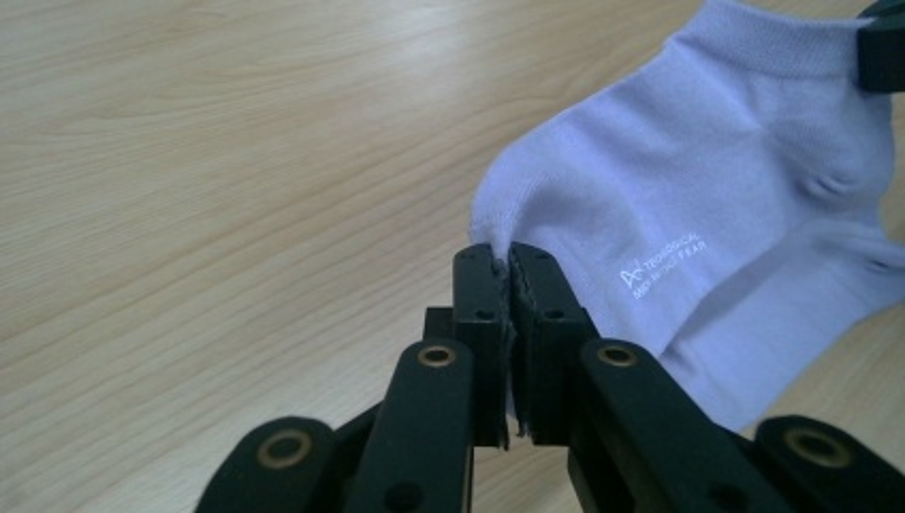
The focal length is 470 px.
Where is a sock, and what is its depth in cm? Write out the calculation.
Pixel: (731, 146)
Edge pixels: (630, 77), (759, 256)
Span in pixels = sqrt((759 - 630)^2 + (256 - 77)^2) = 221 px
True span ≈ 7.9 cm
Depth = focal length * true span / span in pixels = 470 * 7.9 / 221 = 16.8 cm
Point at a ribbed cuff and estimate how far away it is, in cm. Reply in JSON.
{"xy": [780, 45], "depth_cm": 14.2}
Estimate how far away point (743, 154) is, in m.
0.16
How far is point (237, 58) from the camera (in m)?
0.27
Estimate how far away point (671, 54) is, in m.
0.15
